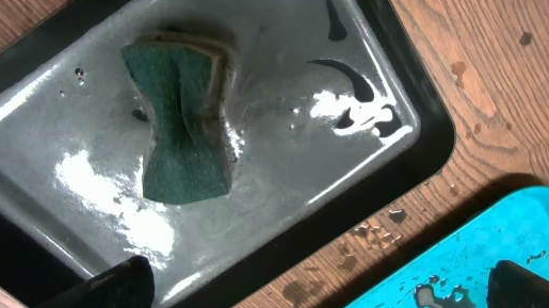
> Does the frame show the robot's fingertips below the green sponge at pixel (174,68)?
Yep.
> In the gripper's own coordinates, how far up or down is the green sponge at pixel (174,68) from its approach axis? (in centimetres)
Go 3.3 centimetres up.
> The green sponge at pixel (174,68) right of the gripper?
Nope
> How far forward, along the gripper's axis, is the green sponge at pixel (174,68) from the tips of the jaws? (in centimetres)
10.8 centimetres ahead.
